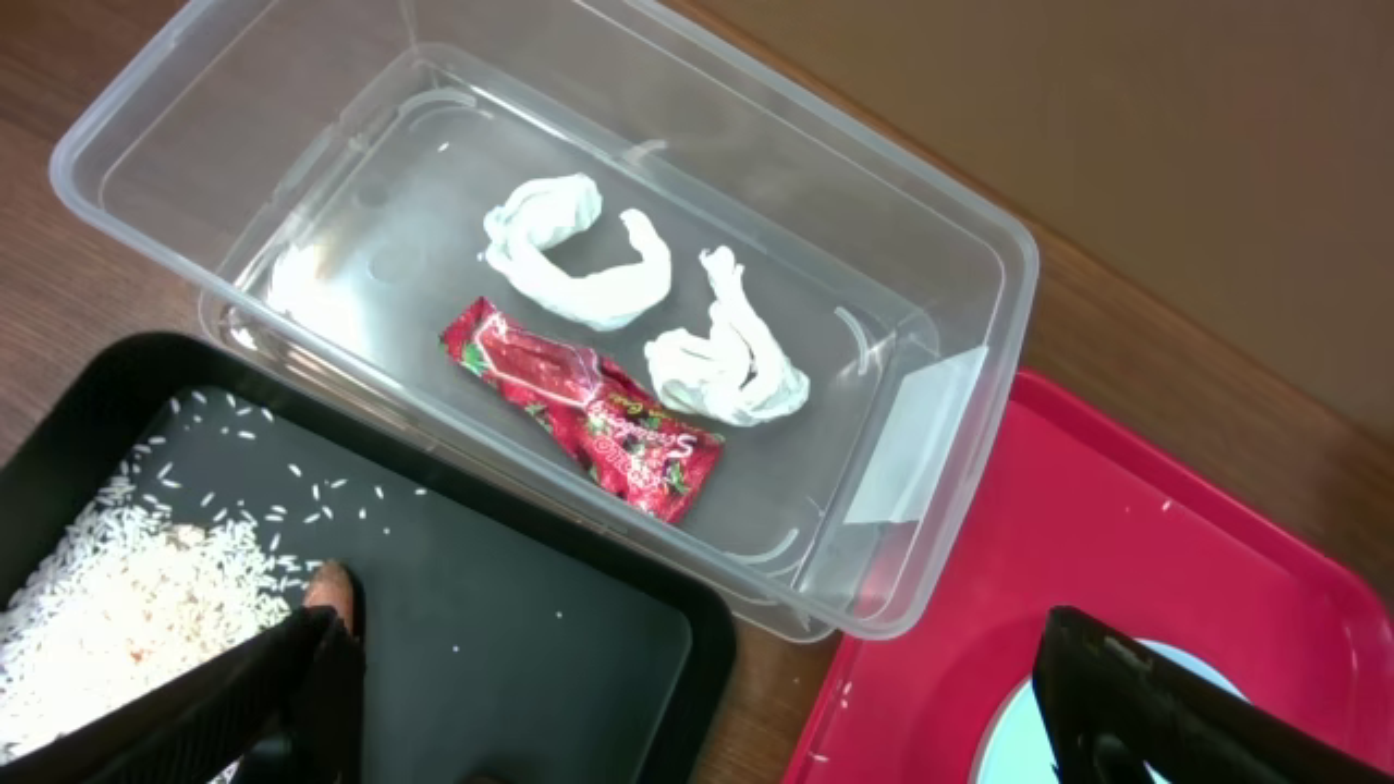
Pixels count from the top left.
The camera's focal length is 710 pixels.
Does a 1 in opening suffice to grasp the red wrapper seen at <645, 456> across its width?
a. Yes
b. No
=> b
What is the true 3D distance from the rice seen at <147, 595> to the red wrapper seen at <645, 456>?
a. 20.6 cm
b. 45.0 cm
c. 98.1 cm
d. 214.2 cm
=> a
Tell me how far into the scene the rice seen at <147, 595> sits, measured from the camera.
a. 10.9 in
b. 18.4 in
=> a
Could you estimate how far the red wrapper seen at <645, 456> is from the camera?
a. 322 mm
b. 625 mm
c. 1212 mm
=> a
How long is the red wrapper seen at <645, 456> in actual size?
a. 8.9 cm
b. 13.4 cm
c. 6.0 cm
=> b
